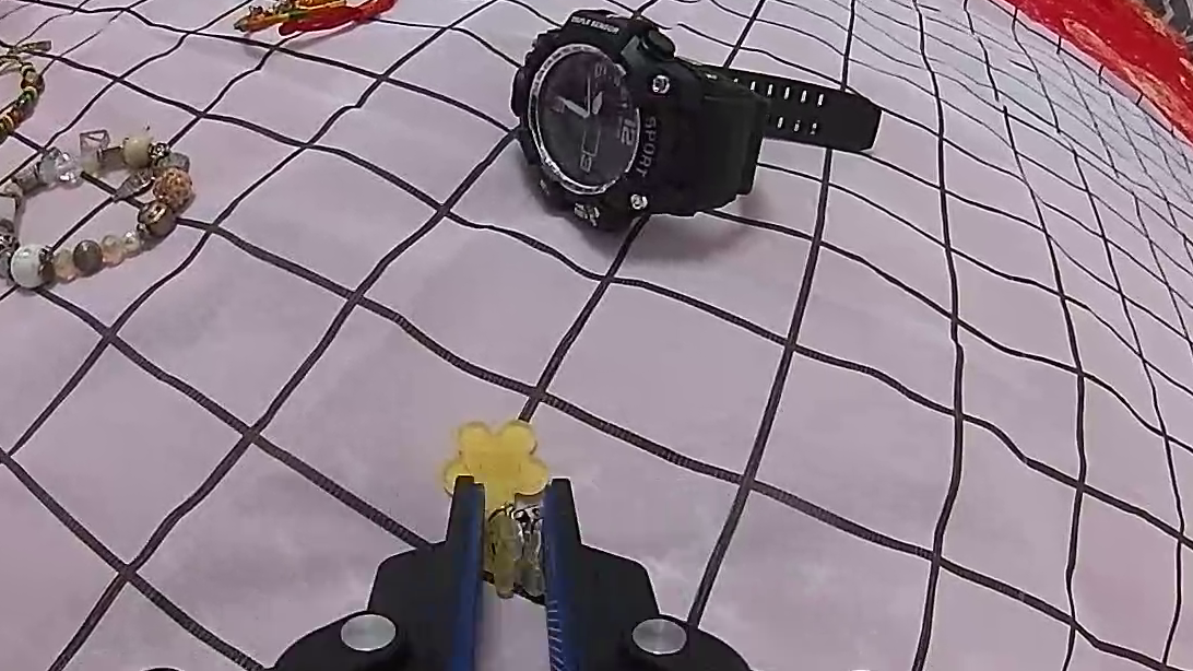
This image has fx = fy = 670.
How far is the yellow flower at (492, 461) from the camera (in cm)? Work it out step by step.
Actual span ≈ 1.9 cm
Endpoints: (444, 480), (535, 445)
Span in the image = √((535 − 444)² + (480 − 445)²) = 97 px
Depth = focal length × actual span ÷ span in the image = 670 × 1.9 ÷ 97 = 13.1 cm
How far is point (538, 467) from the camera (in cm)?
12.3
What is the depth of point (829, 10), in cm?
29.6
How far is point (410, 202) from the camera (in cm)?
16.8
